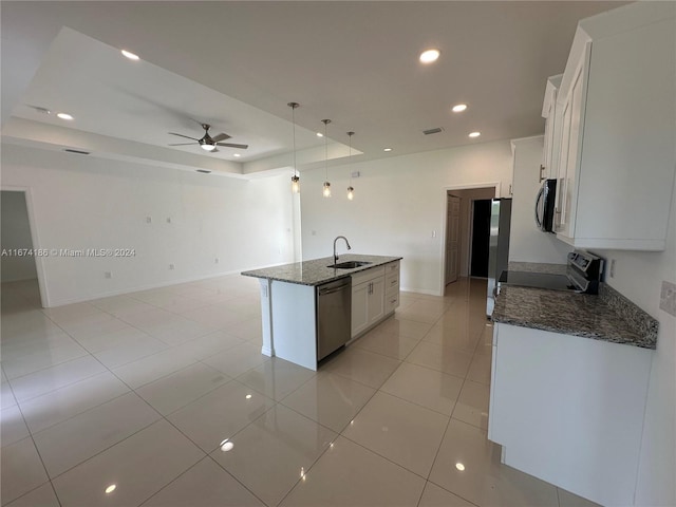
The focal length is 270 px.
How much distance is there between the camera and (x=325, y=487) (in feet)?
4.98

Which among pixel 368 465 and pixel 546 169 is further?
pixel 546 169

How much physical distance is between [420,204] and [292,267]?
319 centimetres

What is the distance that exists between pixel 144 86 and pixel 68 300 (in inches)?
175

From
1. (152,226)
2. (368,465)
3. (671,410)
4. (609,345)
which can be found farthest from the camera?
(152,226)

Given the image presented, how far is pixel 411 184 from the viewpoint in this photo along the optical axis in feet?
17.7

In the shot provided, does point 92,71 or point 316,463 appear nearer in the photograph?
point 316,463

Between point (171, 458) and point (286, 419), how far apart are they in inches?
29.2

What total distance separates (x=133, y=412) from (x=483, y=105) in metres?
4.49

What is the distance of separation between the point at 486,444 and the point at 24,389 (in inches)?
152

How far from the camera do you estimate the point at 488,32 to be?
191cm

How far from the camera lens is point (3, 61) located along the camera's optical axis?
2098 mm

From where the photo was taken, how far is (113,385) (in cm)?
253

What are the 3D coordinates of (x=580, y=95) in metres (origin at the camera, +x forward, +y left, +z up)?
(1.38, -1.23, 0.80)

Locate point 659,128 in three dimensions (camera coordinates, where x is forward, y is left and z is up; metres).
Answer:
(1.19, -1.41, 0.55)

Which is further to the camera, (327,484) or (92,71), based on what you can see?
(92,71)

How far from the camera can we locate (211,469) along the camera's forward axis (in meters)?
1.64

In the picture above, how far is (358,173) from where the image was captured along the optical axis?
19.6 feet

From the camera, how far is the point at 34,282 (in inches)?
272

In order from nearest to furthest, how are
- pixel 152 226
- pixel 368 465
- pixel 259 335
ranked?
pixel 368 465 < pixel 259 335 < pixel 152 226

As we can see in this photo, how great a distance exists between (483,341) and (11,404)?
4.58 metres

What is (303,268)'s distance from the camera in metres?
3.21

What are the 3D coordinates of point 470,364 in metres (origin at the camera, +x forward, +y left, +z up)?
(2.79, -1.35, -1.14)
